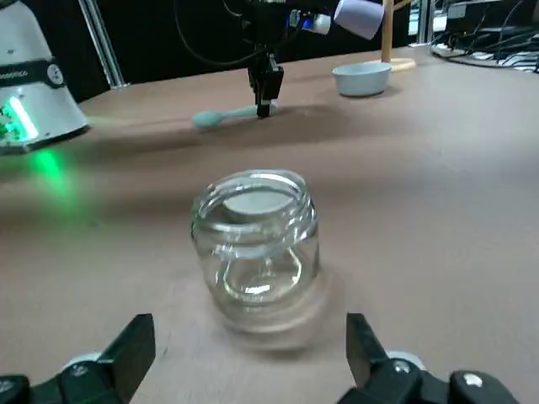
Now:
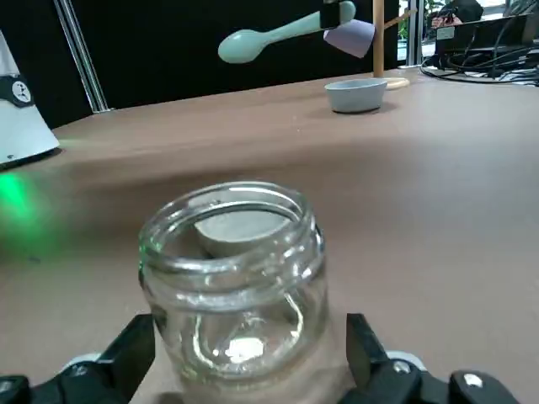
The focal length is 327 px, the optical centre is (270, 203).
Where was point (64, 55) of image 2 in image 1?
[83, 32]
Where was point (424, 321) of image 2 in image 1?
[389, 271]
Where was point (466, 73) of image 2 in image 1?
[473, 54]
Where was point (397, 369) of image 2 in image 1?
on the gripper
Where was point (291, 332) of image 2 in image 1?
[293, 276]
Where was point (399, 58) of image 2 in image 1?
[411, 33]
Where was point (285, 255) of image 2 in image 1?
[289, 223]
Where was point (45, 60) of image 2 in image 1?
[66, 37]
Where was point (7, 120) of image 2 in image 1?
[43, 101]
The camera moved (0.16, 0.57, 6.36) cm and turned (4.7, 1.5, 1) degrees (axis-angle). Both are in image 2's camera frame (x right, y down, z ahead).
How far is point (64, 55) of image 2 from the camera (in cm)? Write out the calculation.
Match in image 1: (83, 32)
Lens distortion: small
Without the rotation = (83, 32) rotated by (-4.7, -1.5, -1) degrees = (76, 66)
Parallax in x = 76 - 64 = 12 px
Pixels from centre = 76 - 270 = -194 px
Depth = (focal length * move right - pixels from centre * move ahead) / parallax = (327 * 0.16 - (-194) * 6.36) / 12 = (52.32 - (-1233.84)) / 12 = 1286.16 / 12 = 107.2 cm
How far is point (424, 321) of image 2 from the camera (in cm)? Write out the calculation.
Match in image 1: (389, 271)
Lens distortion: small
Without the rotation = (389, 271) rotated by (-4.7, -1.5, -1) degrees = (383, 297)
Parallax in x = 383 - 424 = -41 px
Pixels from centre = 383 - 270 = 113 px
Depth = (focal length * move right - pixels from centre * move ahead) / parallax = (327 * 0.16 - 113 * 6.36) / (-41) = (52.32 - 718.68) / (-41) = -666.36 / (-41) = 16.3 cm
